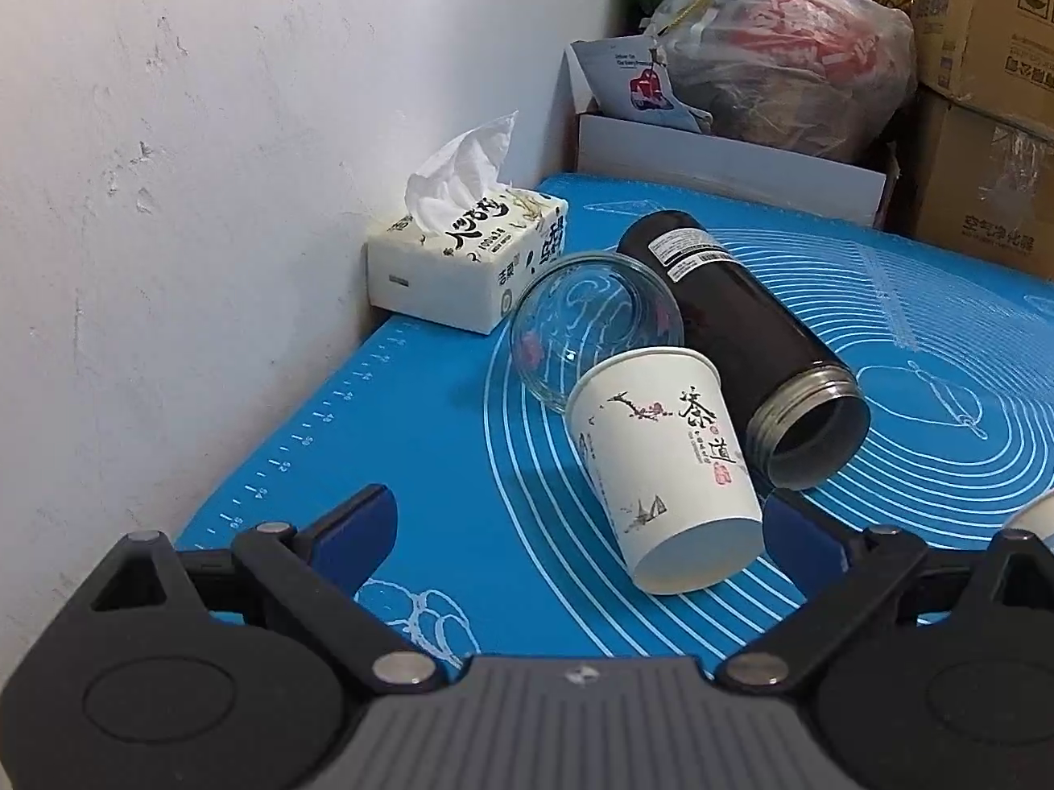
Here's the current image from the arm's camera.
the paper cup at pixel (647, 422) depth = 214 mm
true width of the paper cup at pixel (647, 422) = 55 mm
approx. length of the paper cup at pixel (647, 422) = 95 mm
